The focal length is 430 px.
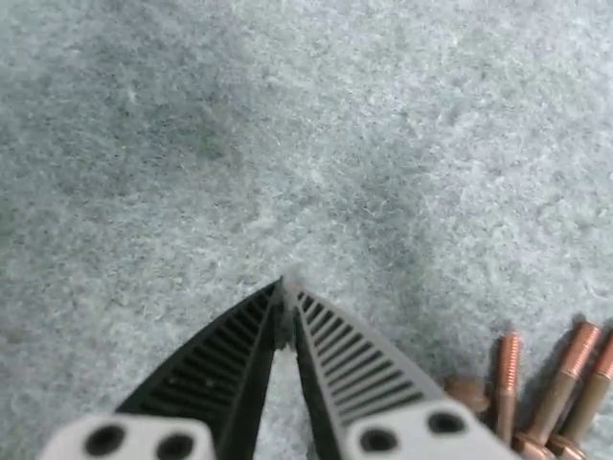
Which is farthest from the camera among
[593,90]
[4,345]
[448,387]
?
[593,90]

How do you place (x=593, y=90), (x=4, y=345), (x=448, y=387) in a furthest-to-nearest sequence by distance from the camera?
1. (x=593, y=90)
2. (x=448, y=387)
3. (x=4, y=345)

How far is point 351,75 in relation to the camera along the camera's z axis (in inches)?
8.12

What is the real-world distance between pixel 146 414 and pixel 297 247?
11.8 centimetres

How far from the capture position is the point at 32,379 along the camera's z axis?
0.550 feet

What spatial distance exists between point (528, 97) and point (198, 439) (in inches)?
8.78

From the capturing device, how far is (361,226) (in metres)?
0.20

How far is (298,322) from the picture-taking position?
0.386ft

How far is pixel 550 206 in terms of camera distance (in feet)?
0.71

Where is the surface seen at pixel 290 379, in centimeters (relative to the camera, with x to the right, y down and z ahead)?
(-0.7, 6.3, 18.5)

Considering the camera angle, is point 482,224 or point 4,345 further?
point 482,224

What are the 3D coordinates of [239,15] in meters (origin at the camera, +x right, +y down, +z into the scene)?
(-0.031, -0.099, 0.200)

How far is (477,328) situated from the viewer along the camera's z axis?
20.2 centimetres

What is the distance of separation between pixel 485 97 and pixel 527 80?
0.086ft

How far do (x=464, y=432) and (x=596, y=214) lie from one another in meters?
0.19

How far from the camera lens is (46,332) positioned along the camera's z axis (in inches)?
6.72

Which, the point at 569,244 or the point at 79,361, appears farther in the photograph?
the point at 569,244

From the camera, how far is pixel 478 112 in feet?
0.70

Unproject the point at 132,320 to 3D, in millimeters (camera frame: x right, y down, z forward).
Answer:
(-71, 36, 176)

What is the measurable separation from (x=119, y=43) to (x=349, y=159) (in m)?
0.11

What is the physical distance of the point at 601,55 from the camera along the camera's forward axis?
9.15 inches

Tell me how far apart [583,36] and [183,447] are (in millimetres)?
271

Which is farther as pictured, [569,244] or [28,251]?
[569,244]
